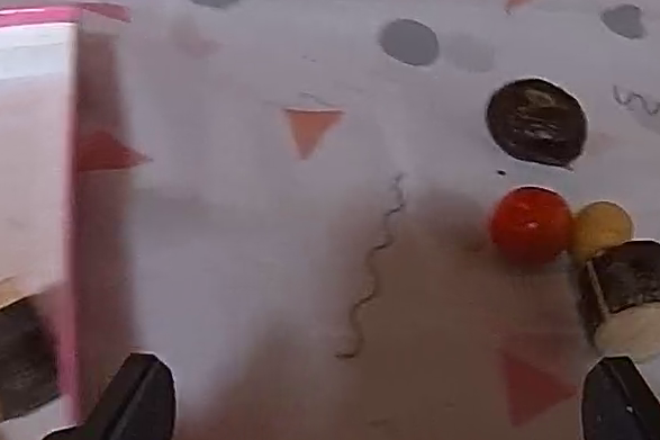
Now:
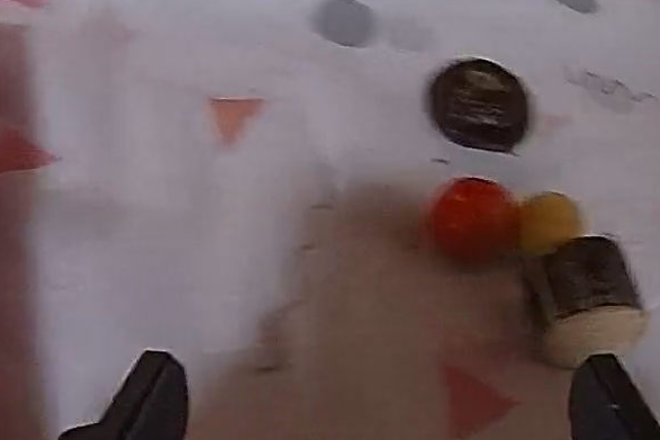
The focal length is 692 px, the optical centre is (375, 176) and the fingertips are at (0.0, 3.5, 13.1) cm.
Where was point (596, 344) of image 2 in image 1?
[644, 338]
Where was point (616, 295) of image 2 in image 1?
out of view
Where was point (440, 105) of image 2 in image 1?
[501, 120]
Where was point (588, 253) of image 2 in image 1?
[637, 255]
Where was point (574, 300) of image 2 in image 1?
[624, 297]
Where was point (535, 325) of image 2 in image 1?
[590, 320]
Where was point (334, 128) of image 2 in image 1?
[403, 140]
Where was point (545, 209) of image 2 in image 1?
[598, 217]
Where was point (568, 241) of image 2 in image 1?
[619, 245]
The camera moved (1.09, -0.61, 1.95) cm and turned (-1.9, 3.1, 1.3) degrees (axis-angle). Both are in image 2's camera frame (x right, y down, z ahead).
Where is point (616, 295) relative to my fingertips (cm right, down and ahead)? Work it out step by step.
Same point in image 1: out of view, so can't triangulate
Estimated depth ≈ 18.7 cm
Right of the camera ≈ 6.9 cm
Down from the camera ≈ 3.4 cm
From the fingertips = (right, down, depth) - fingertips = (6.9, 3.4, 18.7) - (0.0, 3.5, 13.1) = (6.9, -0.1, 5.6) cm
Between the fingers? no
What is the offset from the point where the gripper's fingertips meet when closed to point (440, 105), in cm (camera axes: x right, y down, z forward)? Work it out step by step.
Same point in image 1: (501, 120)
Lens distortion: too large to triangulate
Estimated depth ≈ 26.3 cm
Right of the camera = (x - centre x) * depth / focal length = (440 - 375) * 26.3 / 692 = 2.5 cm
Down from the camera = (y - centre y) * depth / focal length = (105 - 176) * 26.3 / 692 = -2.7 cm
From the fingertips = (right, down, depth) - fingertips = (2.5, -2.7, 26.3) - (0.0, 3.5, 13.1) = (2.5, -6.2, 13.2) cm
Between the fingers? no
